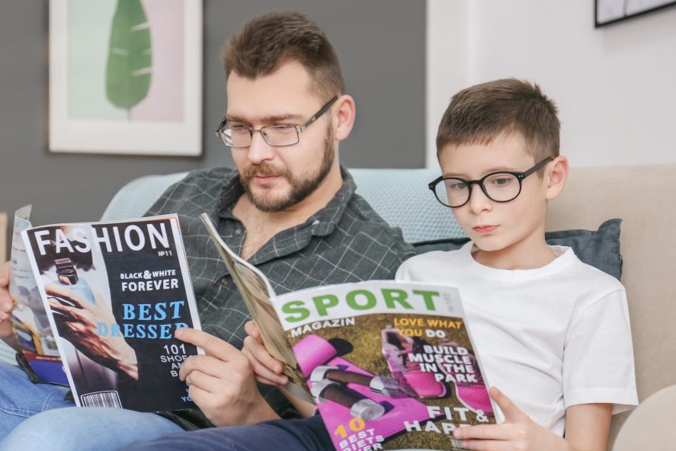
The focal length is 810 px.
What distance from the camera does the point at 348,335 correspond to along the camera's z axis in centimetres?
100

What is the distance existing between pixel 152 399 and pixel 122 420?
11cm

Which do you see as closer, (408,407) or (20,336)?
(408,407)

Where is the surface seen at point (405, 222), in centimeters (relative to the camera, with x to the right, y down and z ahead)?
(15, -1, 184)

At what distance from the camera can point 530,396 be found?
122 centimetres

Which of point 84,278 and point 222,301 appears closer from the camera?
point 84,278

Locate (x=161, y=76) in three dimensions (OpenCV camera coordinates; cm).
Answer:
(-66, -56, 302)

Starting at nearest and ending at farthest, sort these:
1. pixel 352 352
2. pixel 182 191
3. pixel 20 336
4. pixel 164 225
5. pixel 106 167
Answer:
pixel 352 352 < pixel 164 225 < pixel 20 336 < pixel 182 191 < pixel 106 167

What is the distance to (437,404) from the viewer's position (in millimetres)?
1010

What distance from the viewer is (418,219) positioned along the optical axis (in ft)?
6.02

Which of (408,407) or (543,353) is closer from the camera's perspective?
(408,407)

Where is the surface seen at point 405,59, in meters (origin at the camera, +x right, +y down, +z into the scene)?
(0.28, -0.69, 3.36)

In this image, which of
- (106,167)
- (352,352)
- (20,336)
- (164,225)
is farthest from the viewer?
(106,167)

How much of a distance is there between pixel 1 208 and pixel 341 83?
173cm

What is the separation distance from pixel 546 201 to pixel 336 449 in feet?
1.77

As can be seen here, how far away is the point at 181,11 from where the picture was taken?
303 cm

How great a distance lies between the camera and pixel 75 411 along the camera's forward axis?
116 centimetres

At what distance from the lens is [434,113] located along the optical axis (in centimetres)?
335

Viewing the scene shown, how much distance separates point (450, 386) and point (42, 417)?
1.87 ft

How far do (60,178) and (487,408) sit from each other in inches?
92.0

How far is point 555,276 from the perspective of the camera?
4.19ft

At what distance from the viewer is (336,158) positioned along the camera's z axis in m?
1.66

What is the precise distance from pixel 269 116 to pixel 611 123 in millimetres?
1370
